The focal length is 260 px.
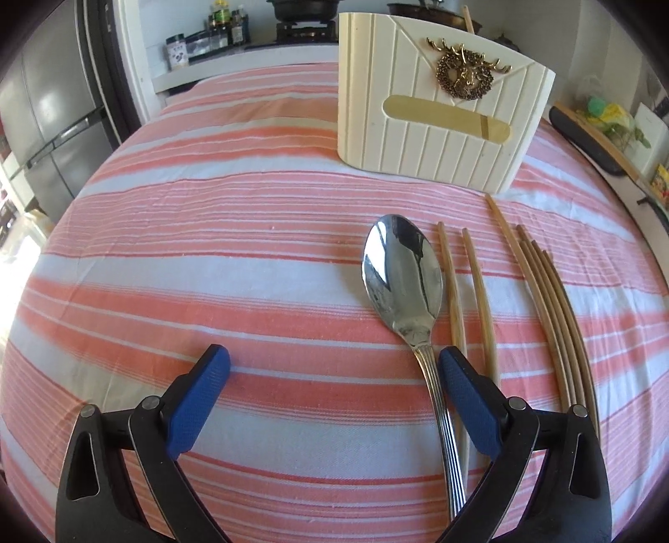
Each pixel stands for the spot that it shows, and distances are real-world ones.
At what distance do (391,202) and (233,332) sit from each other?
127mm

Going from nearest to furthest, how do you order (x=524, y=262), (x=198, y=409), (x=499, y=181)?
1. (x=198, y=409)
2. (x=524, y=262)
3. (x=499, y=181)

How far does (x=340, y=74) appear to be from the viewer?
14.2cm

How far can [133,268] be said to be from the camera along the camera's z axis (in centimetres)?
13.6

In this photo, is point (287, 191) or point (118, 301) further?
point (287, 191)

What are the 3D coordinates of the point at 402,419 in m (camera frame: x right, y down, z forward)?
(0.030, 0.061, 0.096)

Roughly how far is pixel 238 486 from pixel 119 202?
248 mm

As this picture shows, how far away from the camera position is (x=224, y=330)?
11.7 cm

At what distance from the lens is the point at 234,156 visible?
201mm

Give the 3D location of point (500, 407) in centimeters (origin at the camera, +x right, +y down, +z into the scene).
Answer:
(5.4, 4.2, 6.3)

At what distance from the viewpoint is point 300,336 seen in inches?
4.59

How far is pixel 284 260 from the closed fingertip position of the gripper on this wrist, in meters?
0.05

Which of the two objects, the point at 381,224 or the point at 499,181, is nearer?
the point at 381,224

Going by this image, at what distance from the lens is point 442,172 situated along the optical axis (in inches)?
6.96

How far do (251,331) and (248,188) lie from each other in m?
0.11

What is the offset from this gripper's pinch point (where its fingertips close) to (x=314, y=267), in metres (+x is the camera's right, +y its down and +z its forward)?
(-0.009, -0.040, 0.007)

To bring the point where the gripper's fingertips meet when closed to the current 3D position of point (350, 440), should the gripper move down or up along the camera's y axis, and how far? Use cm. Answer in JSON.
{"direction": "down", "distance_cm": 3.3}

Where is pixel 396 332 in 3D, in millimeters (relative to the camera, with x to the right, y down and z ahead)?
(29, 25, 113)

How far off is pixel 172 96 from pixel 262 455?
0.81m

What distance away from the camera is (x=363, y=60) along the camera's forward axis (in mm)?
118

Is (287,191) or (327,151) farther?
(327,151)

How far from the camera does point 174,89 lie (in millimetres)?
462

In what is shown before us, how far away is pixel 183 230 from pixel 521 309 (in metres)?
0.22

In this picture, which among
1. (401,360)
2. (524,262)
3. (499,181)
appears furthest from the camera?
(499,181)

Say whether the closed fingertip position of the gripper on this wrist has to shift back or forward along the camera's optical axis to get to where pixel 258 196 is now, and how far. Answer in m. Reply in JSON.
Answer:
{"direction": "forward", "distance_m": 0.039}

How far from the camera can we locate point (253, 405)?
98 millimetres

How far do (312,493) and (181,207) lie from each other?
0.646ft
